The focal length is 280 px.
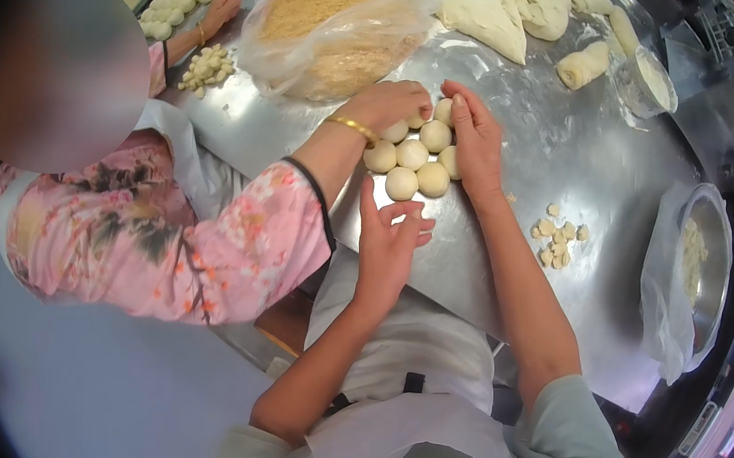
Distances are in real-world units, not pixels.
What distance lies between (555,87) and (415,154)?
1.040 feet

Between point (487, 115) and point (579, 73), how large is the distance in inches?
10.26

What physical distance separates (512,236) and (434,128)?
17.5cm

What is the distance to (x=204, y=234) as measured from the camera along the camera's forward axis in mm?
174

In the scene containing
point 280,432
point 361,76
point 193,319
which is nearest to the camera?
point 193,319

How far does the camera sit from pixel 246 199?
19.4 cm

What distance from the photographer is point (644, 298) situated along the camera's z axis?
0.305m

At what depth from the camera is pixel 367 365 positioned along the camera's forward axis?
41.7cm

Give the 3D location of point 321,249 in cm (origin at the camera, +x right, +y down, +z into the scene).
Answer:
(-4.1, 1.9, 25.1)

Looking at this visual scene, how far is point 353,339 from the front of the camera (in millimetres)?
303

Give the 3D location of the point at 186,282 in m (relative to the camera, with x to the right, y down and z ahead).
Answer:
(-0.124, 0.036, 0.162)

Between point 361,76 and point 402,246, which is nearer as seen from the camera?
point 402,246

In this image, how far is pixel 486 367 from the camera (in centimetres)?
47.3

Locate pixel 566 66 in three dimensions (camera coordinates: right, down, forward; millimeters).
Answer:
(351, -297, 348)

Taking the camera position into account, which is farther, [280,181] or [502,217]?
[502,217]

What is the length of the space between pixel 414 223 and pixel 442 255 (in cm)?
9.9

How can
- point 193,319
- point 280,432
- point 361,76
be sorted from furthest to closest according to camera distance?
point 361,76
point 280,432
point 193,319

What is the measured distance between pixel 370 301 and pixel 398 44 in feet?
1.196

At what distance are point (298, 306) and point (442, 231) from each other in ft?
1.108

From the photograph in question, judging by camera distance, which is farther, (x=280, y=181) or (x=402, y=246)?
(x=402, y=246)

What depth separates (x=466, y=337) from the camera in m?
0.489

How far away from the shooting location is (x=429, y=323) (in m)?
0.487

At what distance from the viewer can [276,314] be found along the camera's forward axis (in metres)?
0.555
